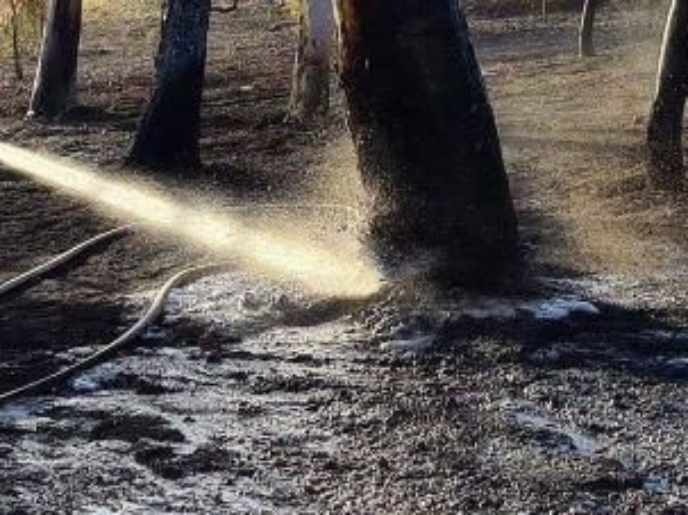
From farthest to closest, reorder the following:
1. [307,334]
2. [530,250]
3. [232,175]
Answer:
[232,175]
[530,250]
[307,334]

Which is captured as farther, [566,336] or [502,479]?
[566,336]

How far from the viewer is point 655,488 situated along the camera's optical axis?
4.90 meters

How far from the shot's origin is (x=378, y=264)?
24.7 feet

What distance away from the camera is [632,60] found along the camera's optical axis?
18657mm

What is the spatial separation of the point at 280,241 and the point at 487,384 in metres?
3.06

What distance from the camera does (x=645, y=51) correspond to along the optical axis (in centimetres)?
1999

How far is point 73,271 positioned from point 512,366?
11.5 feet

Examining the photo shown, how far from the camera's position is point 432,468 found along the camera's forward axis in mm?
5125

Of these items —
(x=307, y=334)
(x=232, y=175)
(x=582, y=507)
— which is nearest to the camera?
(x=582, y=507)

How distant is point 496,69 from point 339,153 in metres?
6.63

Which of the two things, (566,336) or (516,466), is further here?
(566,336)

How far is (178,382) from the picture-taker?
246 inches

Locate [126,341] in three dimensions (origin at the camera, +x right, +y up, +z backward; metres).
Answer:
(-0.99, -0.38, -6.79)

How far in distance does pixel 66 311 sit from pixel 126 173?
4.54 meters

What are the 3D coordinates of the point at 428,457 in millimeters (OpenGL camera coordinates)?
(288, -691, -5245)

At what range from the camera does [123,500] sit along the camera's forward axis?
4.87 m

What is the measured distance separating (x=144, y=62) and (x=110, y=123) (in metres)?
7.36

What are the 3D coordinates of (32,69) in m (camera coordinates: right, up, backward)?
(-5.27, 3.20, -25.01)

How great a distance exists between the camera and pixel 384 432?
18.2 ft

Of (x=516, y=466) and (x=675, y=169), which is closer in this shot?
(x=516, y=466)

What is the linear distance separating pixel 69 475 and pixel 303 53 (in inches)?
409

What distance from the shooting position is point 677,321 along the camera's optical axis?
6887 mm
